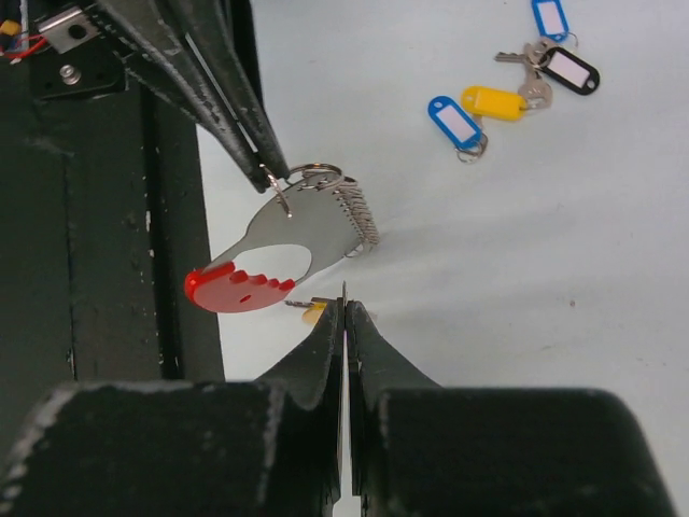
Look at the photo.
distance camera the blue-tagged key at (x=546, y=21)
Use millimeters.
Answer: Approximately 325 millimeters.
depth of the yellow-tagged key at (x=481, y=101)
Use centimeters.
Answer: Approximately 31.4 centimeters.
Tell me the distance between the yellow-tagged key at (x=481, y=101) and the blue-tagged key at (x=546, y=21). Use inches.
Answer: Approximately 3.5 inches.
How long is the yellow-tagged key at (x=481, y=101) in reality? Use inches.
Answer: Approximately 1.9 inches.
